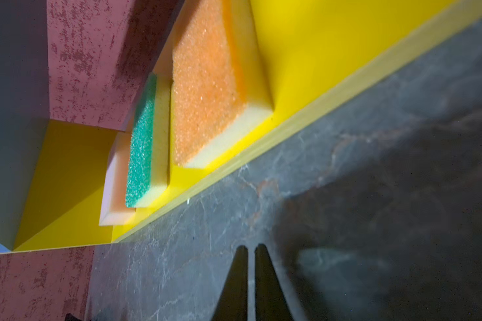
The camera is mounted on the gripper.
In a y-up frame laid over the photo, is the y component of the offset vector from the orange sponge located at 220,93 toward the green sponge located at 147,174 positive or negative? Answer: negative
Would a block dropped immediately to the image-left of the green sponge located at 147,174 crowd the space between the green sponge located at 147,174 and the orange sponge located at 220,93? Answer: no
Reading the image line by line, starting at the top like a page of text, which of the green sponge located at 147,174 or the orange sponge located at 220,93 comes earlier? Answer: the orange sponge
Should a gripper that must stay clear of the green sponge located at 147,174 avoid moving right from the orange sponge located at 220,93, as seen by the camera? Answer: no
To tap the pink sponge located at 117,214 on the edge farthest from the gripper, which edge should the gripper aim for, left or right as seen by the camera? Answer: left
